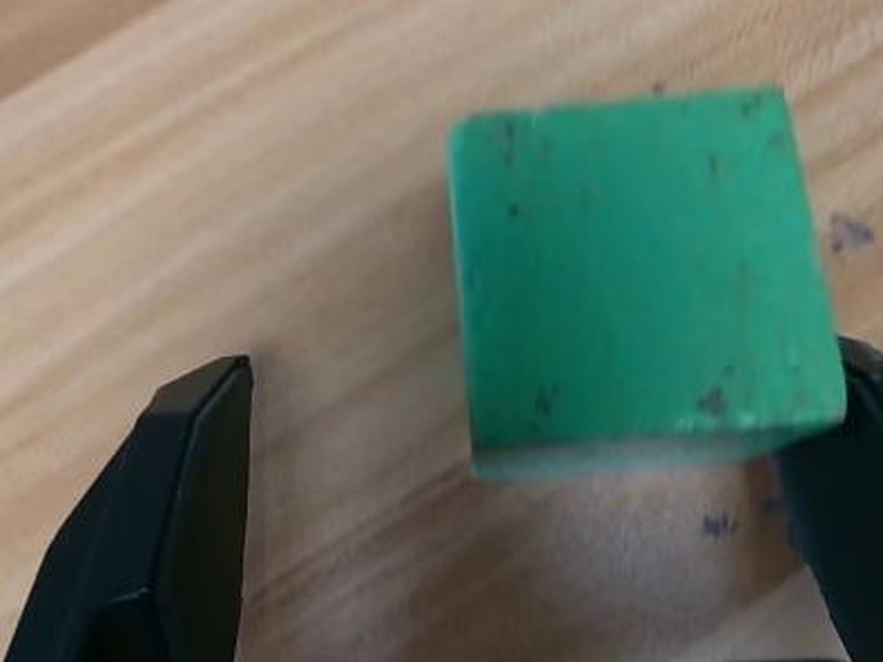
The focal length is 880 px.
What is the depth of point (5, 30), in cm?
15.9
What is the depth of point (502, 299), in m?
0.099
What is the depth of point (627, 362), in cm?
9.5
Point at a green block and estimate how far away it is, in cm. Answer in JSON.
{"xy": [647, 319], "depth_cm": 9.6}
